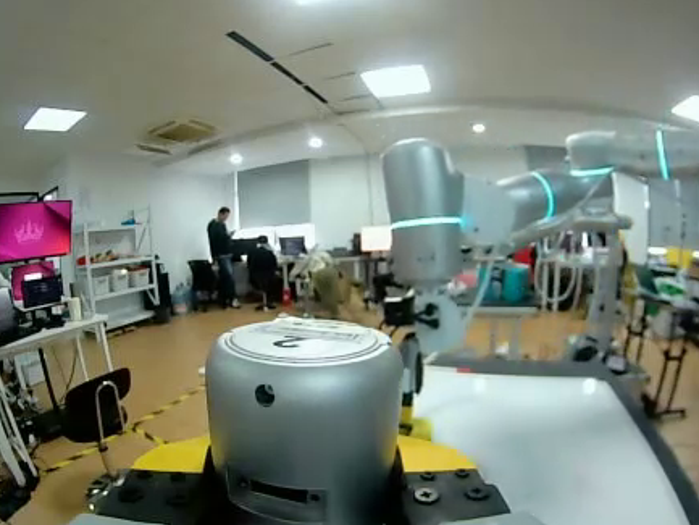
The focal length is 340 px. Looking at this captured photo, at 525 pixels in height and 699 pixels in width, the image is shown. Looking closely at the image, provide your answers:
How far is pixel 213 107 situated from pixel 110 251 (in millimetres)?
2574

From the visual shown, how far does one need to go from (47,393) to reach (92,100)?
275.5cm

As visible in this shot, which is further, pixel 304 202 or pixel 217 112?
pixel 304 202

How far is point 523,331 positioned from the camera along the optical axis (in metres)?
3.326

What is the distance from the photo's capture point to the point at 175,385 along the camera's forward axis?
233.7cm

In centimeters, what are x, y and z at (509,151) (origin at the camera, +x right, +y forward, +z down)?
(243.1, 458.2, -170.4)

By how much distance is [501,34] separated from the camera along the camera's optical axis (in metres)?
2.062

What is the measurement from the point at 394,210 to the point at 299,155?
5.176 meters

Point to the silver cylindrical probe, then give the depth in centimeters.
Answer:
(304,443), 6.7 centimeters

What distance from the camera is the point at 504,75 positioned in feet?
9.082

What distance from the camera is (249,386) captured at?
0.070 m

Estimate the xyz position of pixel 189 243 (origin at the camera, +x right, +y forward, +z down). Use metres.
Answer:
(-2.599, 5.173, -0.356)

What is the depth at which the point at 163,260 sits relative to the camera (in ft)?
15.674

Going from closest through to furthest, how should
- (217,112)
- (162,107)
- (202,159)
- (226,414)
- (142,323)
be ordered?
1. (226,414)
2. (162,107)
3. (217,112)
4. (142,323)
5. (202,159)

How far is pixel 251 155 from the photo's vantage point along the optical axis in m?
5.066

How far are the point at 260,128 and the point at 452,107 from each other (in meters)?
2.483

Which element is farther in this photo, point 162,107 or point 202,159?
point 202,159

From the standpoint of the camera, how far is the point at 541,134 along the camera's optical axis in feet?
13.377
